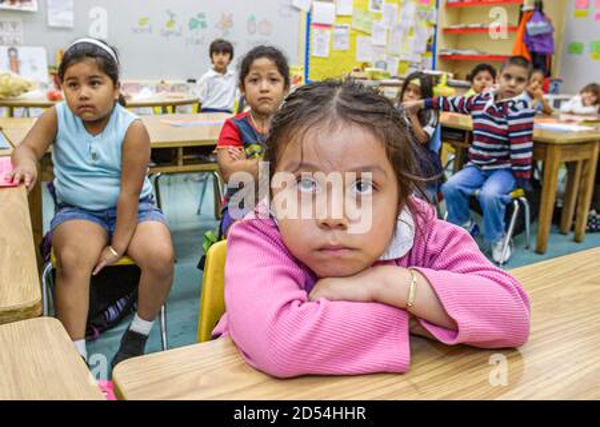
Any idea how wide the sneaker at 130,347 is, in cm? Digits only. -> 7.7
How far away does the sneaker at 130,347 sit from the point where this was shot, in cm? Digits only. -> 269.8
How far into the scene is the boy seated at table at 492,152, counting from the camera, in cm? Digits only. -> 399.0
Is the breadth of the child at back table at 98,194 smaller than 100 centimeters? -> Yes
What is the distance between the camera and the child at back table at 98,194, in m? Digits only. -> 2.704
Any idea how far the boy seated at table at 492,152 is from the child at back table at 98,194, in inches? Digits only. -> 77.6
